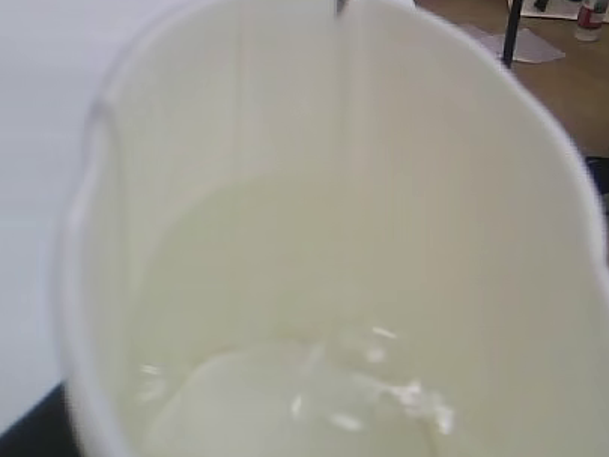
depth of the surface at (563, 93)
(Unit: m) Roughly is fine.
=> 1.8 m
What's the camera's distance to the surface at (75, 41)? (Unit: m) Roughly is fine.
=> 0.4 m
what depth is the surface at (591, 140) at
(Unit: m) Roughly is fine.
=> 1.6 m
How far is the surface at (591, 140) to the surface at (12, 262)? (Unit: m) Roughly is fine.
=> 1.6 m
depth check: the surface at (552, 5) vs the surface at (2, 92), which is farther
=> The surface at (552, 5)
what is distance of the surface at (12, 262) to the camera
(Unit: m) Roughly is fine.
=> 0.3 m
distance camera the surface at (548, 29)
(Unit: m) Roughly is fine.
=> 2.0 m
